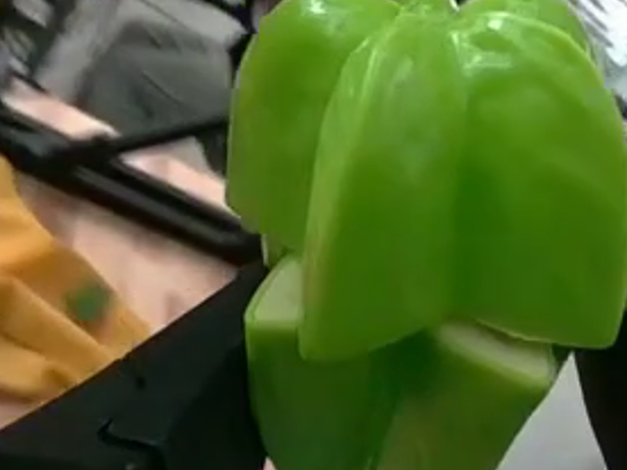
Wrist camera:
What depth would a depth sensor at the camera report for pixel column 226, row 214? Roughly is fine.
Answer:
approx. 32 inches
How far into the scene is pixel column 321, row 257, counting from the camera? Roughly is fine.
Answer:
approx. 3 inches
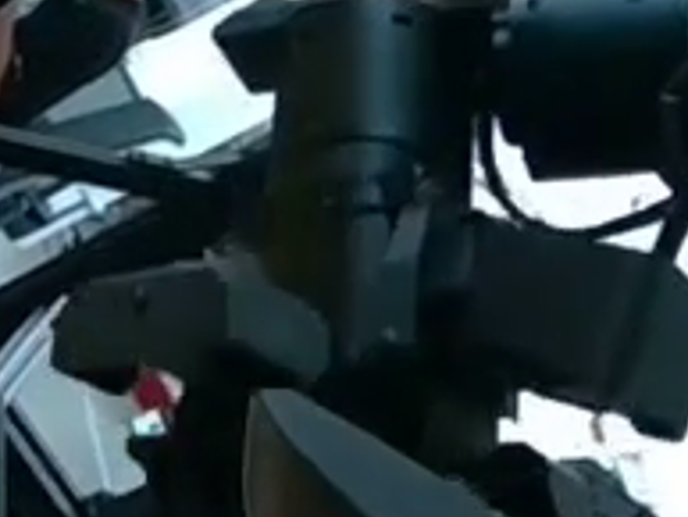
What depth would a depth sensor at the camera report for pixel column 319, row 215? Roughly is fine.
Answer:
approx. 12 inches
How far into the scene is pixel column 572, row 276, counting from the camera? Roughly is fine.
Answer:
approx. 12 inches
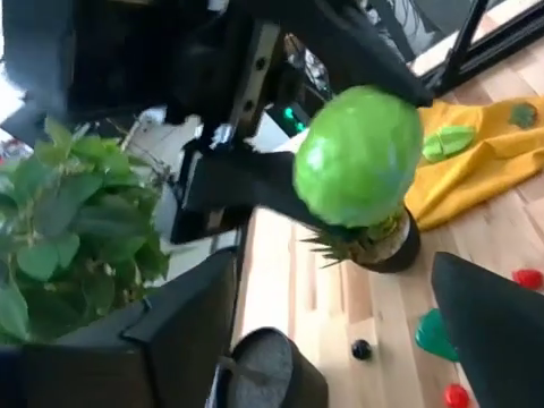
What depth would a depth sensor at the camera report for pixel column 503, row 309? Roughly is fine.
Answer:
approx. 3 inches
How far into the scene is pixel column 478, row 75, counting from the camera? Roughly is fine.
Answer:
approx. 24 inches
